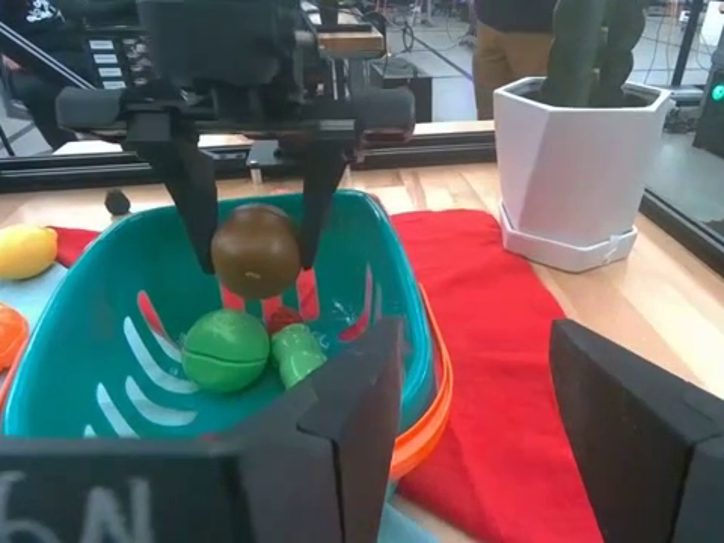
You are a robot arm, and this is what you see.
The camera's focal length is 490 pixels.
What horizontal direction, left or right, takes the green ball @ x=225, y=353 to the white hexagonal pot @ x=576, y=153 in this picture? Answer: right
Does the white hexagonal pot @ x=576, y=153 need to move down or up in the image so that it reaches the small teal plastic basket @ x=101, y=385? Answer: down
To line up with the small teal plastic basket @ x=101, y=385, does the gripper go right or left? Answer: left
